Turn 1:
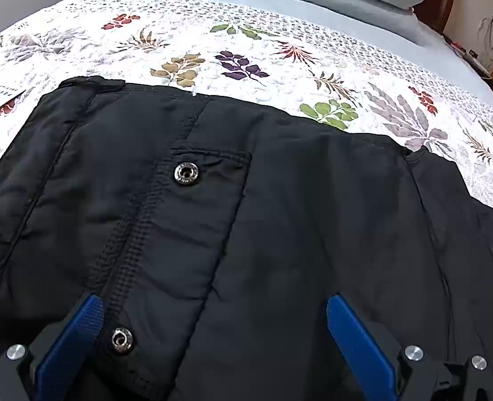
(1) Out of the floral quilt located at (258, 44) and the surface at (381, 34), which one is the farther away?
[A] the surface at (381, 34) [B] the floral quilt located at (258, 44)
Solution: [A] the surface at (381, 34)
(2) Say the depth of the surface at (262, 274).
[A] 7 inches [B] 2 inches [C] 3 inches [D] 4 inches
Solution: [D] 4 inches
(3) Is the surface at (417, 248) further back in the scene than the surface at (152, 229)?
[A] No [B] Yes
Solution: [B] Yes
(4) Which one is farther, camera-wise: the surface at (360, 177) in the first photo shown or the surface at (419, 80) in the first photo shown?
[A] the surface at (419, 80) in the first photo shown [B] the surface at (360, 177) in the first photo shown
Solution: [A] the surface at (419, 80) in the first photo shown
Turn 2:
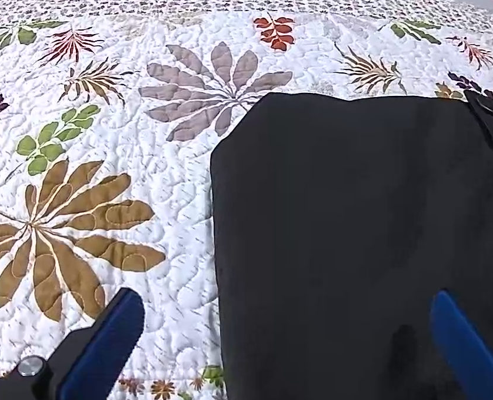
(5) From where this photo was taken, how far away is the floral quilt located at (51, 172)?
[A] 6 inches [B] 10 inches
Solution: [B] 10 inches
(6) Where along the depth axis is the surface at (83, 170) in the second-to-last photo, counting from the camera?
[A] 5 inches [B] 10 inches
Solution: [A] 5 inches
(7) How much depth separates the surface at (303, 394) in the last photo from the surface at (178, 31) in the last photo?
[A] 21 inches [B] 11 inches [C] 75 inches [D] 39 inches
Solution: [B] 11 inches
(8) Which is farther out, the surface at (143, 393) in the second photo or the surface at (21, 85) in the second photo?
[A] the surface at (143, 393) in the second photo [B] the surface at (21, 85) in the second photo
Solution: [B] the surface at (21, 85) in the second photo
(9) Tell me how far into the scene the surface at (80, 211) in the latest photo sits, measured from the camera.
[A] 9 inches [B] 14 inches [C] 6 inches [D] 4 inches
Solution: [A] 9 inches
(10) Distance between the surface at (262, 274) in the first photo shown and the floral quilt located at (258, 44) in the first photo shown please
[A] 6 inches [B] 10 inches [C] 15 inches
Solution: [C] 15 inches
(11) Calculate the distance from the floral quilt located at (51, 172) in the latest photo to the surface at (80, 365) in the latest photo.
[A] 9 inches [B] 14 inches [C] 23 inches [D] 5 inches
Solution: [A] 9 inches
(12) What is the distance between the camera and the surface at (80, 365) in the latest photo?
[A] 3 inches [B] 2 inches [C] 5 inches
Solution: [A] 3 inches
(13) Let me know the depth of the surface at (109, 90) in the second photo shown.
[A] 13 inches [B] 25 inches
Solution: [A] 13 inches
